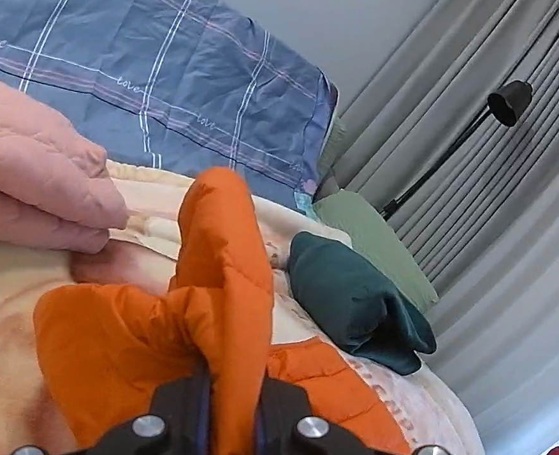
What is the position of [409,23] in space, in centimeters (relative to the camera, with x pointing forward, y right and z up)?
(158.9, 62.7, 94.3)

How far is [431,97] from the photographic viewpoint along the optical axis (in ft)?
4.817

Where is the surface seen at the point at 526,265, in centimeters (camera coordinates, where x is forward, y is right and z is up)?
(114.0, 84.2, -11.1)

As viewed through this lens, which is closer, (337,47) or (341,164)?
(337,47)

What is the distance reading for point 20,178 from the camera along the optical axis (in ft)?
0.906

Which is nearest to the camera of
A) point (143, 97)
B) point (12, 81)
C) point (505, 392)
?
point (12, 81)

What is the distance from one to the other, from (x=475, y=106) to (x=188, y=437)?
160.1 centimetres

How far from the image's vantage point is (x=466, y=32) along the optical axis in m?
1.409

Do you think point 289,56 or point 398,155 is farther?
point 398,155

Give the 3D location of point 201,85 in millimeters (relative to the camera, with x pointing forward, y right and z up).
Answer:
(1044, -212, 401)

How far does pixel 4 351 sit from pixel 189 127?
2.851ft

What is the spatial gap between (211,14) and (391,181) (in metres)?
0.926

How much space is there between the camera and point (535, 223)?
114.2 cm

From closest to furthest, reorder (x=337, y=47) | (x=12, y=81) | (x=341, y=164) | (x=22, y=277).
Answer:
(x=22, y=277)
(x=12, y=81)
(x=337, y=47)
(x=341, y=164)

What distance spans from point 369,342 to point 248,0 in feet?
3.724

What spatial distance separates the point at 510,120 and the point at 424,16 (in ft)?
2.645

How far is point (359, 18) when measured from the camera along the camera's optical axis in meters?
1.458

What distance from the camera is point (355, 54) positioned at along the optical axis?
1573 millimetres

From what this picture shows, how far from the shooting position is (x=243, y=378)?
0.094m

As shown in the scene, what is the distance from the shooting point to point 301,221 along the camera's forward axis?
0.881m

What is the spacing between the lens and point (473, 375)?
116.1cm

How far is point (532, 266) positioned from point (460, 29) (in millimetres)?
1019

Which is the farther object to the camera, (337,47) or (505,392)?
(337,47)
